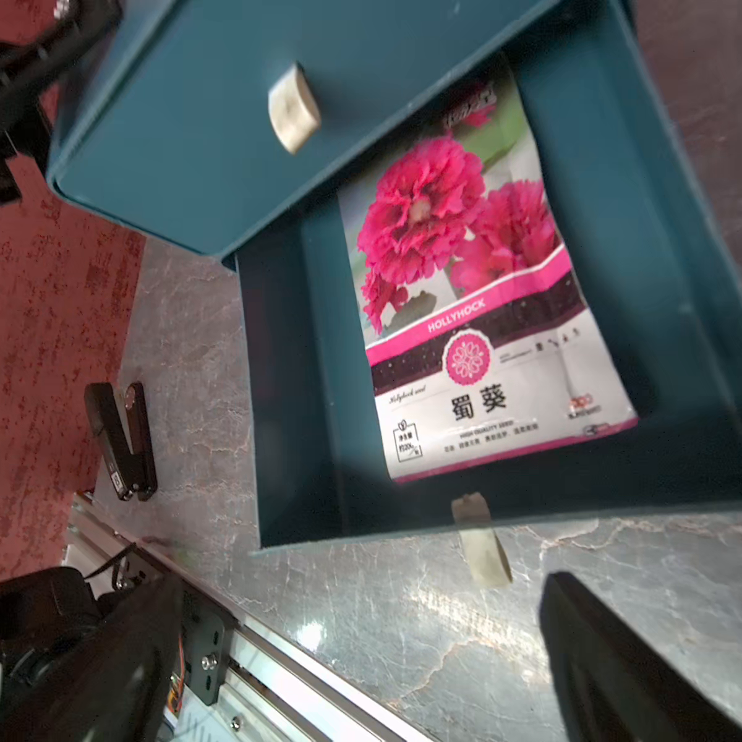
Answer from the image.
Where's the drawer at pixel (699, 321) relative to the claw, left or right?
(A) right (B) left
(A) right
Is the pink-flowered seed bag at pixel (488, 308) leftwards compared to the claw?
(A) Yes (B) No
(B) No
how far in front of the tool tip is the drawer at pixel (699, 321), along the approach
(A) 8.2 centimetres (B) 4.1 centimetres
(A) 8.2 centimetres
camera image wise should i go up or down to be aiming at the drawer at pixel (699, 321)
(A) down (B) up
(B) up
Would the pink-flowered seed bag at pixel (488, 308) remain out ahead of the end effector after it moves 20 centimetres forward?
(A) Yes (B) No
(B) No
